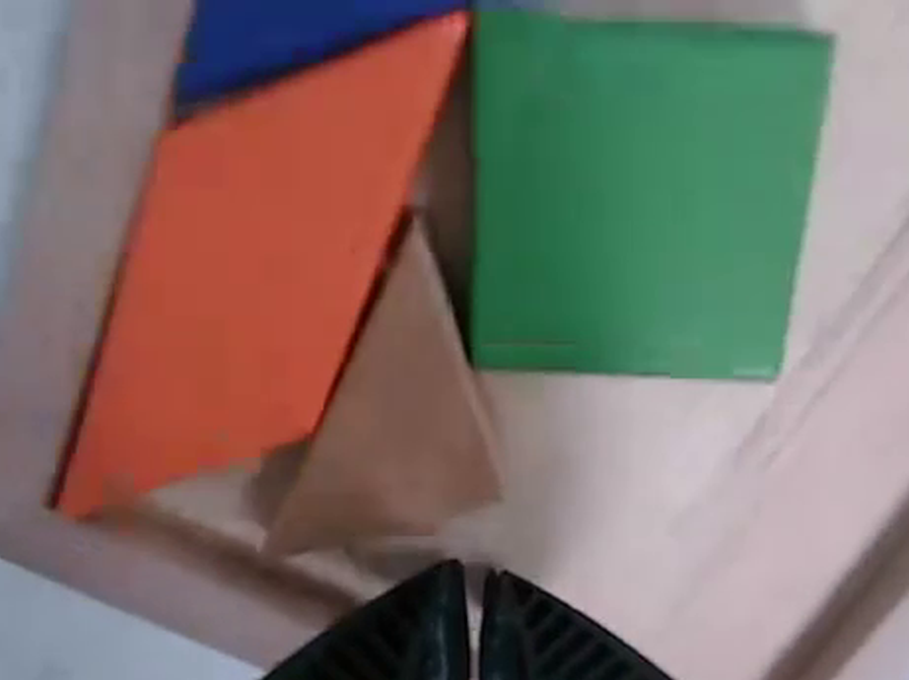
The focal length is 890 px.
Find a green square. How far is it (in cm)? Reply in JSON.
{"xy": [641, 198], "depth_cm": 9.8}
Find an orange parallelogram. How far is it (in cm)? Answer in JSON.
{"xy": [259, 276], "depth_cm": 10.1}
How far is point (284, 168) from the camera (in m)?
0.096
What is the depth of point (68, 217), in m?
0.103
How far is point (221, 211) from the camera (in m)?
0.099
